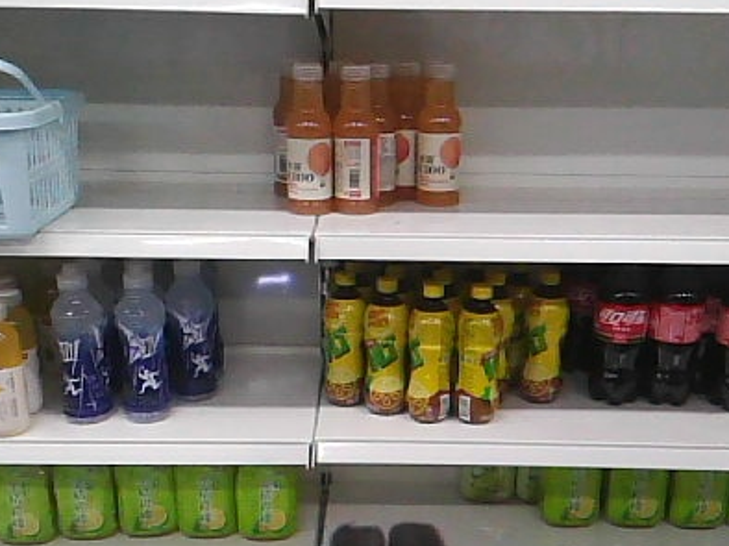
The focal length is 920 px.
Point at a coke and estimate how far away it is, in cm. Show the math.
Location: (620, 313)
Edge pixels: (595, 333), (646, 337)
Apparent size = sqrt((646 - 595)^2 + (337 - 333)^2) = 51 px
Physical size: about 7.6 cm
Depth = focal length * physical size / apparent size = 920 * 7.6 / 51 = 137.1 cm
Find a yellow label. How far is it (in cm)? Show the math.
Location: (481, 332)
Edge pixels: (477, 396), (481, 313)
Apparent size = sqrt((481 - 477)^2 + (396 - 313)^2) = 83 px
Physical size: about 12.3 cm
Depth = focal length * physical size / apparent size = 920 * 12.3 / 83 = 136.3 cm
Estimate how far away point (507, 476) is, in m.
1.60
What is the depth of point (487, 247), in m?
1.18
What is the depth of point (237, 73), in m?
1.44
